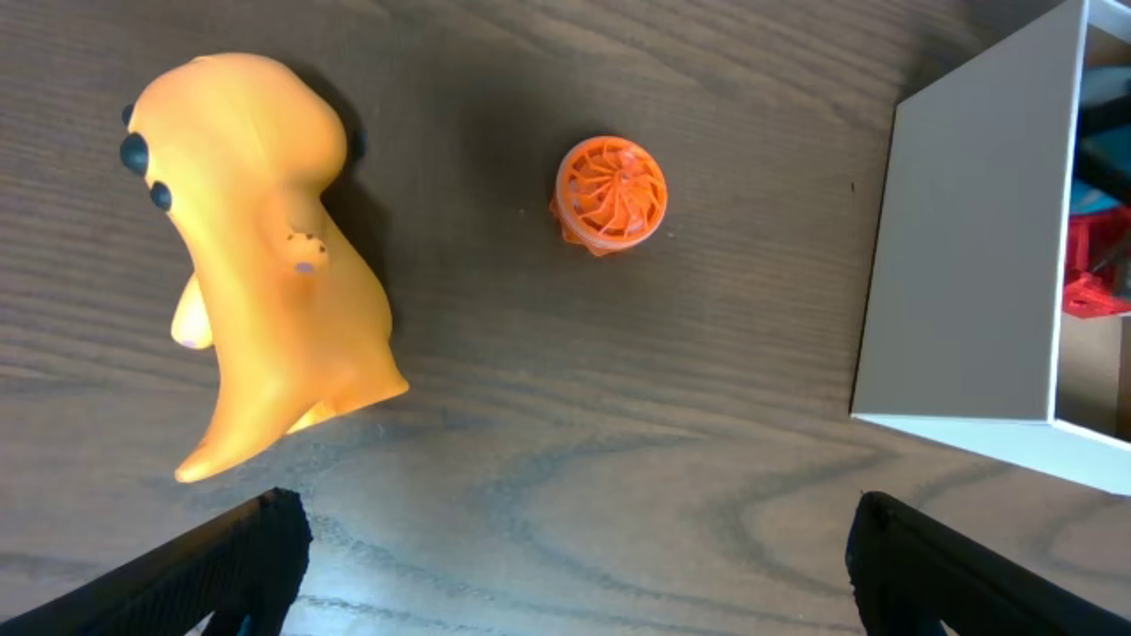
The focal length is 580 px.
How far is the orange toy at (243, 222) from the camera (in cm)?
19.7
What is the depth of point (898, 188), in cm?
30.9
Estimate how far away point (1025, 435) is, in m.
0.22
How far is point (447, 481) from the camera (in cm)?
24.8
